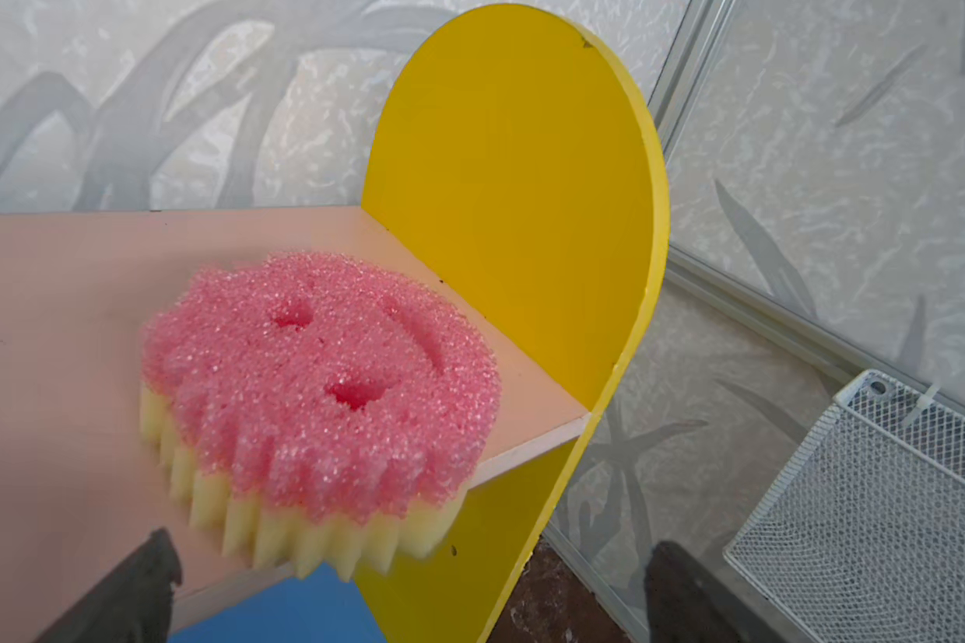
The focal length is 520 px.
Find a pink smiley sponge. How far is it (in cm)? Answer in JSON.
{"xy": [320, 379], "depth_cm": 14.1}
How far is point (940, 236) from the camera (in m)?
0.424
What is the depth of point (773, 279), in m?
0.519
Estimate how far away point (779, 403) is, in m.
0.525
